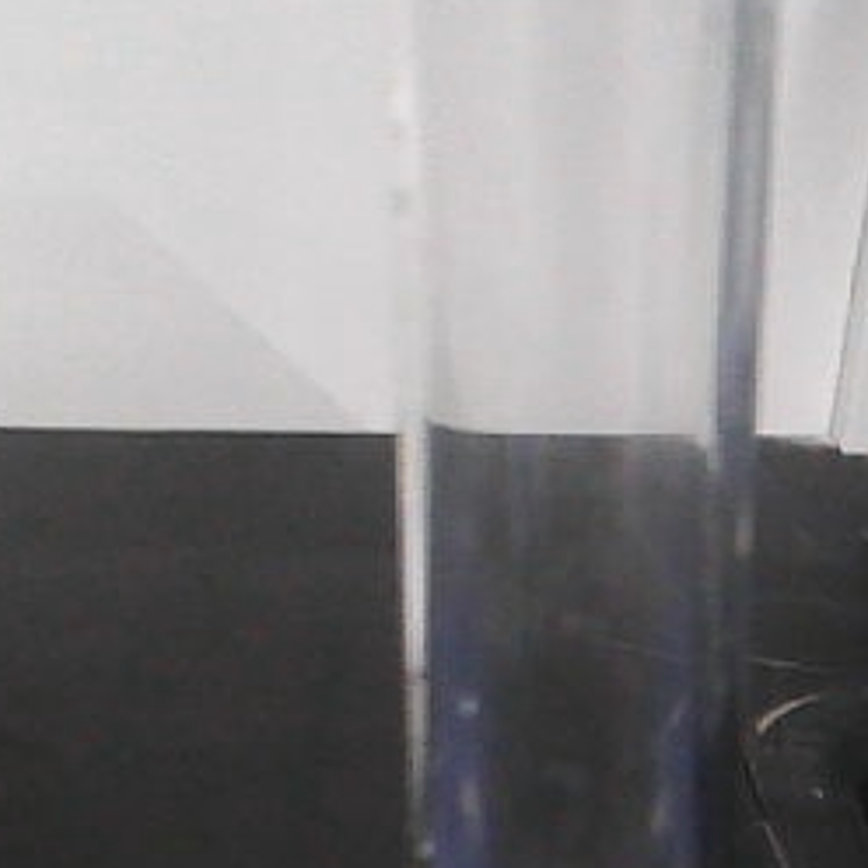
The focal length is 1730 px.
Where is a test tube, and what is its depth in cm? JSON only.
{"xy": [586, 22], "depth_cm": 8.5}
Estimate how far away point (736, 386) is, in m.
0.091
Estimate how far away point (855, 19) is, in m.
0.561
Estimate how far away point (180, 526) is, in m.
0.534
